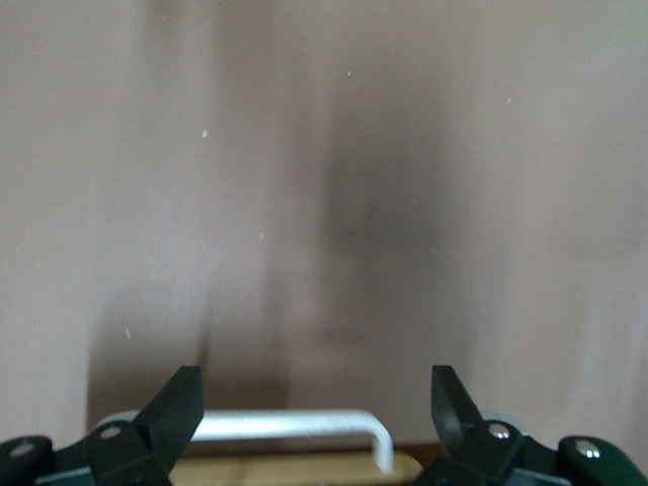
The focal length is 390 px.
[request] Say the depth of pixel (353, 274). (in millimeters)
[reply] 381
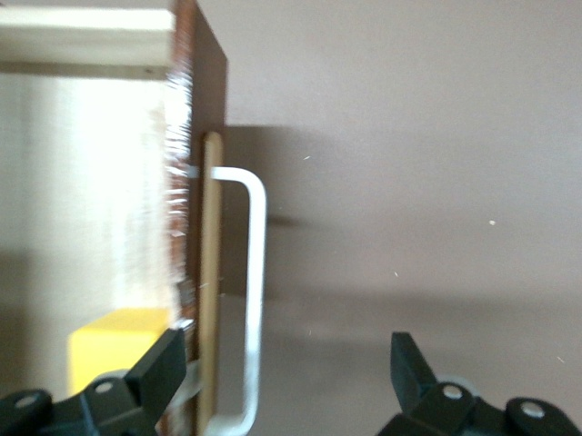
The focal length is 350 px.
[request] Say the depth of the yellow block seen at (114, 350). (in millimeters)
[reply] 195
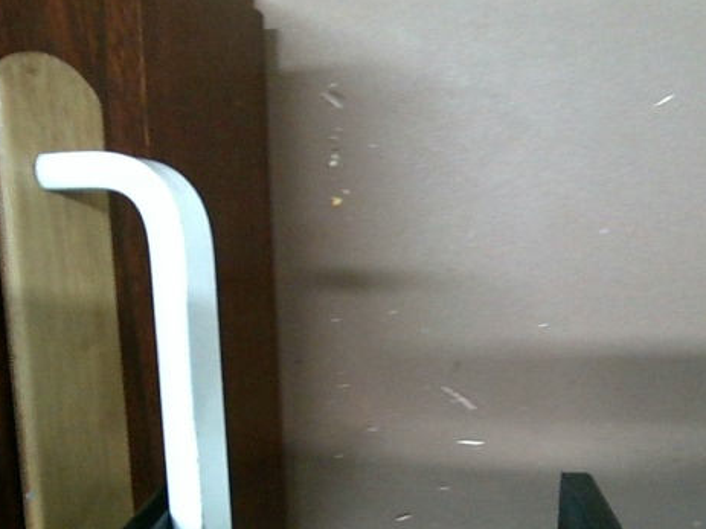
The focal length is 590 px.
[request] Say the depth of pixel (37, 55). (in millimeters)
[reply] 155
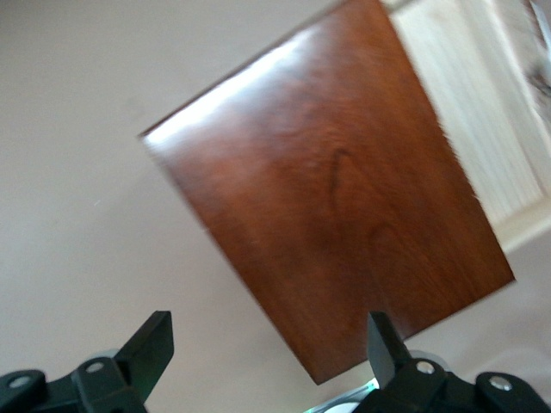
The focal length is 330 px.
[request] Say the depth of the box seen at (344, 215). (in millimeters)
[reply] 342
